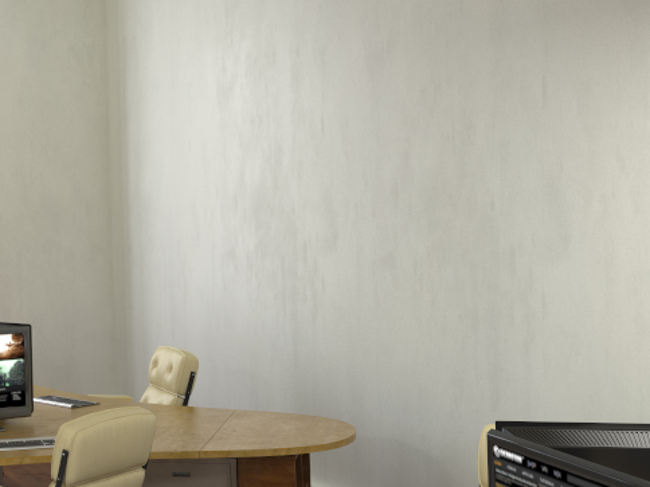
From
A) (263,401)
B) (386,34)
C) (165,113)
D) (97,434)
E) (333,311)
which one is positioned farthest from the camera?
(165,113)

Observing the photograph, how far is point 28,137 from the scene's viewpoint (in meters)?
10.5

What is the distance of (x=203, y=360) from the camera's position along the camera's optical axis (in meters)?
9.25

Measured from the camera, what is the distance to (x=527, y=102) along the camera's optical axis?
6020mm

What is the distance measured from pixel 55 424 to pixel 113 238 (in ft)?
14.6

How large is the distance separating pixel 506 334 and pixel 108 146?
5.63 m

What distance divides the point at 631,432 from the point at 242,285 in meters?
5.34

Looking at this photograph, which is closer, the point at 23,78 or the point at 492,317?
the point at 492,317

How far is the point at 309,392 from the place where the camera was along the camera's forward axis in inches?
310

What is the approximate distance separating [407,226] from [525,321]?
1.06 m

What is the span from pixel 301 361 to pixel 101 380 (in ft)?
11.5

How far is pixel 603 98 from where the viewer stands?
560 centimetres

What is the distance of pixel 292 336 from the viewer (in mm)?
8059

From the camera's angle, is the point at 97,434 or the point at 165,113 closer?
the point at 97,434

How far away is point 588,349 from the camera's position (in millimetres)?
5743

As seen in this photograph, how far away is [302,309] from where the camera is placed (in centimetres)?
792

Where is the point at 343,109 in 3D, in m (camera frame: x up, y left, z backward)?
(0.82, -0.10, -7.42)

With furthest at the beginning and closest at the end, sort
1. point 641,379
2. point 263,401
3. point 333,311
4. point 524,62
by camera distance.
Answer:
point 263,401 > point 333,311 > point 524,62 > point 641,379

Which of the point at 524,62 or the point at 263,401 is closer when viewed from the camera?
the point at 524,62

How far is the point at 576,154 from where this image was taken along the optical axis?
575cm

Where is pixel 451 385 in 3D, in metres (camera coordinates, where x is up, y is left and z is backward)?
(-0.75, -0.65, -6.61)

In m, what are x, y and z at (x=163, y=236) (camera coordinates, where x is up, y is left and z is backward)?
(0.05, 1.34, -9.85)

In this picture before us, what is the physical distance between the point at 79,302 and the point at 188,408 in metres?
3.91
